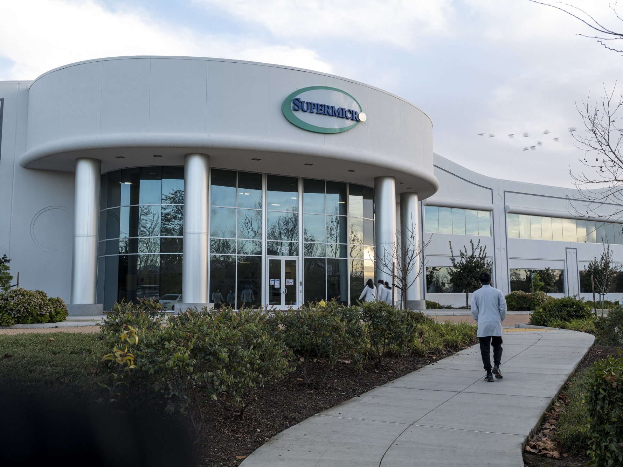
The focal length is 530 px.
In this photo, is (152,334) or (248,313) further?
(248,313)

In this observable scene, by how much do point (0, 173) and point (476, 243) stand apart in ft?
90.5

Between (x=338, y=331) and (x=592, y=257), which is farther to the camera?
(x=592, y=257)

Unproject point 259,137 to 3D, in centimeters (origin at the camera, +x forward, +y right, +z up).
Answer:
(2101, -208, 383)

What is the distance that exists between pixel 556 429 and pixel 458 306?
93.1 ft

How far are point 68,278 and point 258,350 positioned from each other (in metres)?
20.2

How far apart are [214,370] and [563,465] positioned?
11.5ft

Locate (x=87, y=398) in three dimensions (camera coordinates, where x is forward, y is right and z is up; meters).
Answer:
(4.64, -1.96, -1.45)

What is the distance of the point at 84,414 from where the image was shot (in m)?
4.16

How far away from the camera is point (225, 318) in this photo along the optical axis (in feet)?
21.6

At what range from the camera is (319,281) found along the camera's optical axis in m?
25.2

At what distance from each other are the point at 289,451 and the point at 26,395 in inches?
95.9

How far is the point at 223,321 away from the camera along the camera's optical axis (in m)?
6.34

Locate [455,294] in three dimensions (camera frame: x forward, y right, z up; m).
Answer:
(33.85, 9.28, -3.96)

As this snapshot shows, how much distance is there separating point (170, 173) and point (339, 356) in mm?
15884

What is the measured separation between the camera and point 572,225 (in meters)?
41.6

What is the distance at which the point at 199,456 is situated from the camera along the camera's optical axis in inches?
195

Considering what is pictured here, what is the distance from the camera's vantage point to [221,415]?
616 cm

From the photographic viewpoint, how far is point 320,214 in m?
25.5

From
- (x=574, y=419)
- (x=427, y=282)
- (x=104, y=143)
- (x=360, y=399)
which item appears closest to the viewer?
(x=574, y=419)

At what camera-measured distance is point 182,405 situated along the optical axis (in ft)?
16.0

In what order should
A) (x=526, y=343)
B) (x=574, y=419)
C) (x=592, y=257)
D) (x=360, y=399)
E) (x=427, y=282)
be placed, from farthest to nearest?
(x=592, y=257), (x=427, y=282), (x=526, y=343), (x=360, y=399), (x=574, y=419)
